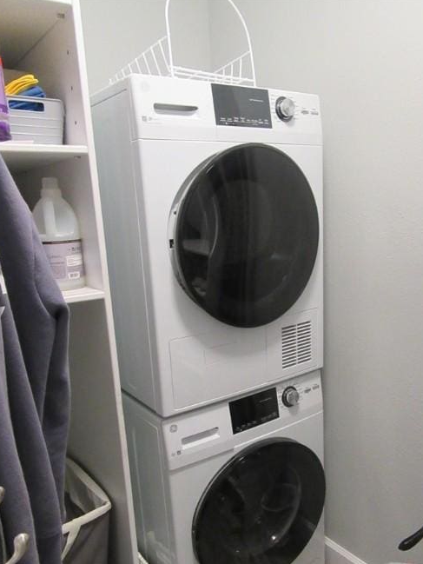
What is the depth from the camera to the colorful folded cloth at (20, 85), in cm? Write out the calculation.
Opposite edges: (5, 93), (36, 78)
True size across the line of sight: about 8.1 cm
Size in pixels = sqrt((36 - 5)^2 + (93 - 78)^2) = 34 px
Focal length: about 470 px
Depth = focal length * true size / size in pixels = 470 * 8.1 / 34 = 112.0 cm
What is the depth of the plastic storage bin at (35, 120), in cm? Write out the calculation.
Opposite edges: (8, 119), (64, 119)
True size across the line of sight: about 12.9 cm
Size in pixels = 64 - 8 = 56 px
Depth = focal length * true size / size in pixels = 470 * 12.9 / 56 = 108.3 cm
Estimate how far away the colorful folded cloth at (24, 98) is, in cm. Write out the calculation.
Opposite edges: (8, 97), (44, 97)
True size across the line of sight: about 8.5 cm
Size in pixels = 44 - 8 = 36 px
Depth = focal length * true size / size in pixels = 470 * 8.5 / 36 = 111.0 cm
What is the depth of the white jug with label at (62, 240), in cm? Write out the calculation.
Opposite edges: (42, 178), (78, 288)
True size across the line of sight: about 28.9 cm
Size in pixels = sqrt((78 - 42)^2 + (288 - 178)^2) = 116 px
Depth = focal length * true size / size in pixels = 470 * 28.9 / 116 = 117.1 cm
